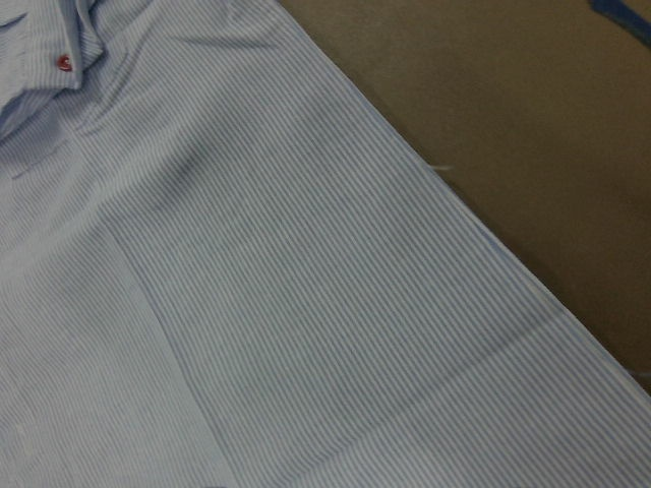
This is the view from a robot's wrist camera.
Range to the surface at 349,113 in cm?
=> 22.8 cm.
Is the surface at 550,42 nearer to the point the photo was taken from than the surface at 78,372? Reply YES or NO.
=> YES.
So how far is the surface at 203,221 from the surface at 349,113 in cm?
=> 9.3 cm.
